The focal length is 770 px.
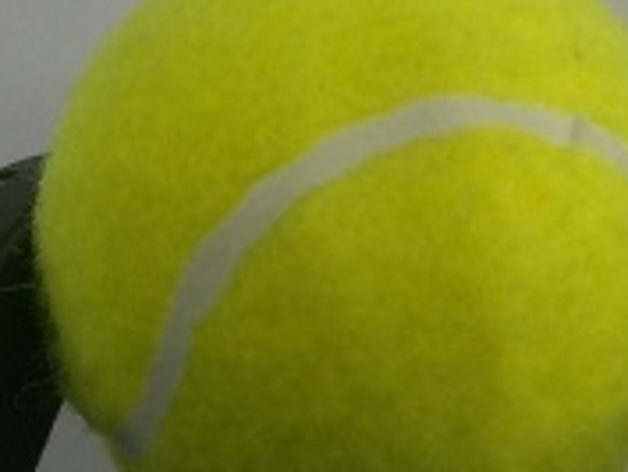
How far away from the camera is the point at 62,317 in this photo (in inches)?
2.88

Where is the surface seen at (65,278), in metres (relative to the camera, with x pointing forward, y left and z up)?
(0.072, 0.023, -0.004)

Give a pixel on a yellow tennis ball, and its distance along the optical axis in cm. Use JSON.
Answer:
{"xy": [367, 246], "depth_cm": 6.0}

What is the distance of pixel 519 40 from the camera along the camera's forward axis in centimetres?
6.5

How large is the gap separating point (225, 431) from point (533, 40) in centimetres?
4.2

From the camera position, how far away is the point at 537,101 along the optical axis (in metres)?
0.064

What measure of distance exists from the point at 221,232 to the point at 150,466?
24 mm

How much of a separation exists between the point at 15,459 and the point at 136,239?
0.031m

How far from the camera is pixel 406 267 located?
6.0 centimetres

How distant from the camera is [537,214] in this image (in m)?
0.063

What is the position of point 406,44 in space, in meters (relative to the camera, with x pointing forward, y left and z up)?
(0.063, -0.007, 0.016)

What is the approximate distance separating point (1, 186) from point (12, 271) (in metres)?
0.018

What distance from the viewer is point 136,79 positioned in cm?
6.8

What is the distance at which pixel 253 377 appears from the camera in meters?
0.063

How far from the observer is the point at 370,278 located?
60mm
